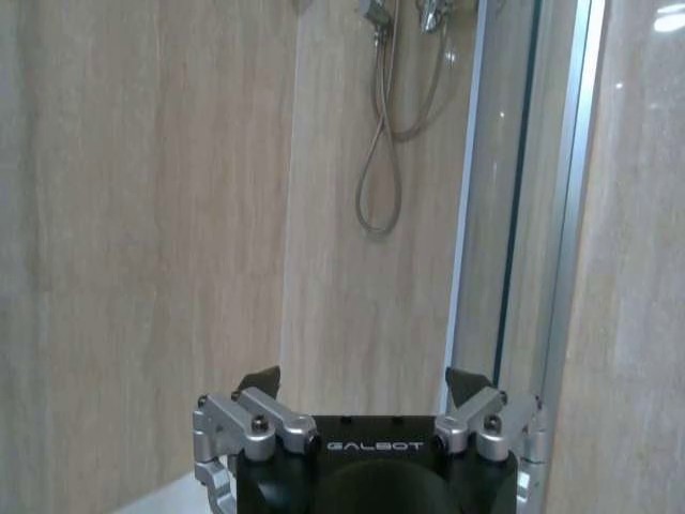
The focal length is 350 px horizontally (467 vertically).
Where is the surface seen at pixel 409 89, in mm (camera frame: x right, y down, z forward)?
(168, -340, 925)

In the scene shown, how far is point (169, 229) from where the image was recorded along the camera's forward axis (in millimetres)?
938

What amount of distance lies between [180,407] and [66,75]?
0.677m

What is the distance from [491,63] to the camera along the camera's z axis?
37.9 centimetres

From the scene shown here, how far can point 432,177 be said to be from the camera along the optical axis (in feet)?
2.919

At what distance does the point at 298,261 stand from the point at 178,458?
0.570 metres

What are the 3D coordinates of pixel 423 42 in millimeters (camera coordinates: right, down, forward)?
(200, -422, 900)

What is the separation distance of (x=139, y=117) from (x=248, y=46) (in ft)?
1.211

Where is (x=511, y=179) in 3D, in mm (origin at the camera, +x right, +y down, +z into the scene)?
(192, -71, 405)

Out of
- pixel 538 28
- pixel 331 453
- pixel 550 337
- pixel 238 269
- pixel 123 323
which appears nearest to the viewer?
pixel 331 453

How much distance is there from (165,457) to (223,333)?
299 millimetres

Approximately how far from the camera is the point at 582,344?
0.688m

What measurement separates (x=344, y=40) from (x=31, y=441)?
1.092 m

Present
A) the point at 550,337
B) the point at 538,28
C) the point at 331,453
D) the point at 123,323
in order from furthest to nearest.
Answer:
the point at 123,323 → the point at 550,337 → the point at 538,28 → the point at 331,453

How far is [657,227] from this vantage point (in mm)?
609

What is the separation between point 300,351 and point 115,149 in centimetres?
68.8

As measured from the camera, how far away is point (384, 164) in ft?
3.202

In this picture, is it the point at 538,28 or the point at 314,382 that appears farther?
the point at 314,382

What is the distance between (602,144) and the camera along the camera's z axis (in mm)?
652

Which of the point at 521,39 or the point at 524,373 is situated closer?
the point at 521,39

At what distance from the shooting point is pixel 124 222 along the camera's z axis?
85.3 centimetres

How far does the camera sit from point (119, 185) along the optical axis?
83.8 cm

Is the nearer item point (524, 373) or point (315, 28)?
point (524, 373)
